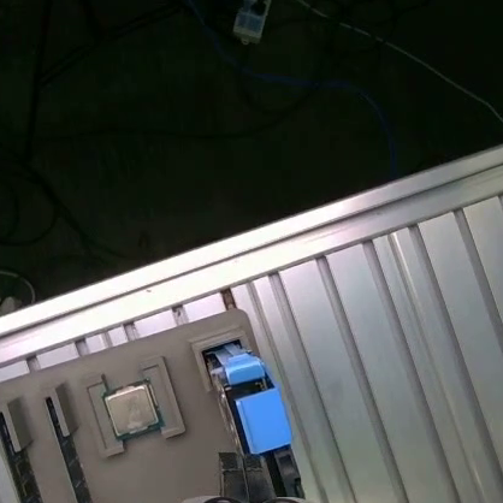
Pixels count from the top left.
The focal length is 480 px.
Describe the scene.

A grey fixture holding a square chip and a part with bright blue pieces rests on a slotted, silvery metal surface. Beyond the edge of the surface is a dark area with a few loose cables.

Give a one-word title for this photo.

Workbench

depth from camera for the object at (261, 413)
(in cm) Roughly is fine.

21

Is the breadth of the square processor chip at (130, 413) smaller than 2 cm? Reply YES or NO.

NO.

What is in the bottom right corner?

It is a ridged, silvery metal surface.

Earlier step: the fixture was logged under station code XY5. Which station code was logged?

Station code XY5

